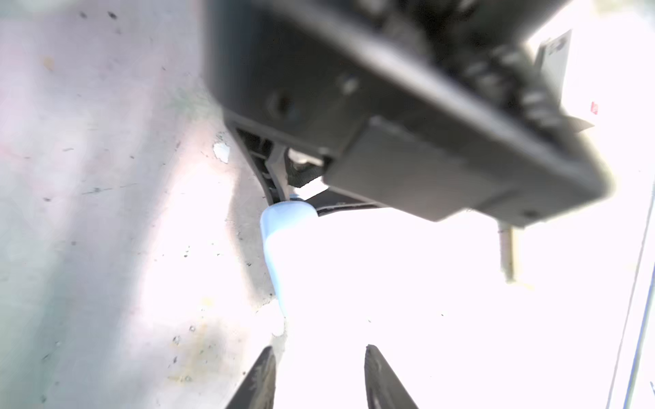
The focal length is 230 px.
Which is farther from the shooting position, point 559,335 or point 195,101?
point 559,335

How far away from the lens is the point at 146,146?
0.138 m

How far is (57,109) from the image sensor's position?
0.437 feet

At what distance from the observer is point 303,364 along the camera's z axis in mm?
145

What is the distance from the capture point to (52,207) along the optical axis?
0.434 ft

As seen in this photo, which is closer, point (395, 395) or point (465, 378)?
point (395, 395)

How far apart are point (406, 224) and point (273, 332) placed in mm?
107

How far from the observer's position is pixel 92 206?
0.441 feet

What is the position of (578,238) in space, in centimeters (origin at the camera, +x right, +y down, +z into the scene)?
(18.8, 1.0, 16.6)

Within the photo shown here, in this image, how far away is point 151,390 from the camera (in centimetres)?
13.6

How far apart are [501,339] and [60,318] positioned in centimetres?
27.9

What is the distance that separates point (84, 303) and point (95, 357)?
0.100ft

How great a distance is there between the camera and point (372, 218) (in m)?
0.150

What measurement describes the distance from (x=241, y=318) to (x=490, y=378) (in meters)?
0.173

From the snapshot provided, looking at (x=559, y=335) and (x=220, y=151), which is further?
(x=559, y=335)

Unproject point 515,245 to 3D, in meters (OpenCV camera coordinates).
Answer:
(0.137, 0.015, 0.159)

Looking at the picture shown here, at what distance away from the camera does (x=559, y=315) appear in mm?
164

